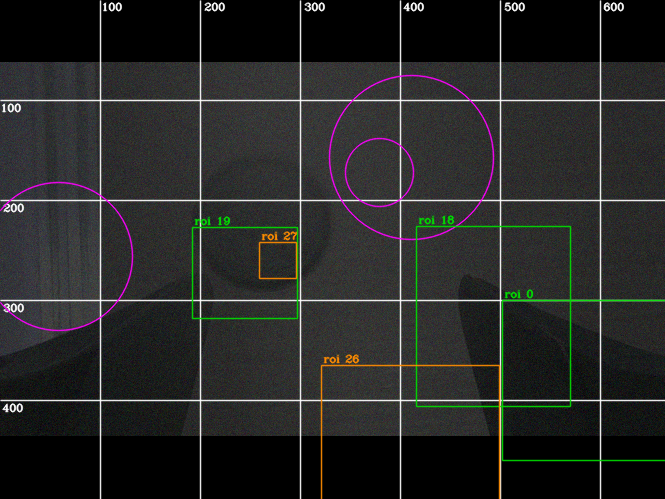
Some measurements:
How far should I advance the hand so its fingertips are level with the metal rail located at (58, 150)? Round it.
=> 20 cm
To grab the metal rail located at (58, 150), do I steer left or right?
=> left
